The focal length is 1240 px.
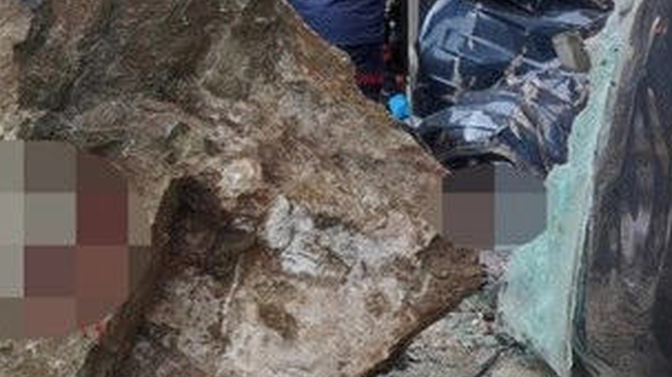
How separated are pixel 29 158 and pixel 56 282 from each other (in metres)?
0.28

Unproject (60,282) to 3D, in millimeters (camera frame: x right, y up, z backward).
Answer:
(-586, -201, -2811)

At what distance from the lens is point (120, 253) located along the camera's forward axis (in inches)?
113

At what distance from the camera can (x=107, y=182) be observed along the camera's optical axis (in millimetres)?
2885

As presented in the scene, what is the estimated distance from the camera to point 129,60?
2.96 meters

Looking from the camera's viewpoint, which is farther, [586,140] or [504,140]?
[504,140]

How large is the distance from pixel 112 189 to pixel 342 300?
0.64 meters

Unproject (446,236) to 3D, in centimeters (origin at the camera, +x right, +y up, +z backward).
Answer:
(29, -13, -326)

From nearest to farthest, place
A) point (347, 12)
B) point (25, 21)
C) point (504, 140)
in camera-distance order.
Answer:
point (25, 21), point (504, 140), point (347, 12)

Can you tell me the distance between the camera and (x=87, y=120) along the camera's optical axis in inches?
114

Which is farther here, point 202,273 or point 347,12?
point 347,12

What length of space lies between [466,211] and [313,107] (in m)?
0.49

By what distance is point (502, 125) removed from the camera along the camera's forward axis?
382 centimetres

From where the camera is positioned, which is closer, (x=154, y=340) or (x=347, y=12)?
(x=154, y=340)

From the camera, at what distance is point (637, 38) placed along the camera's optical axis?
8.30 feet

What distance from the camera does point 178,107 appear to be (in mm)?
3047

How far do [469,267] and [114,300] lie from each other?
0.91 meters

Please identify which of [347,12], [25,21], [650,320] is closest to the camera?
[650,320]

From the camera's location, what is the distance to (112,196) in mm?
2882

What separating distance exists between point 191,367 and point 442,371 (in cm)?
80

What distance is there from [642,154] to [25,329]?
1.37 metres

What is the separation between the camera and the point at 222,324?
10.2 ft

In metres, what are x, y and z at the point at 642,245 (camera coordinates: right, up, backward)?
(0.60, -0.11, -2.38)
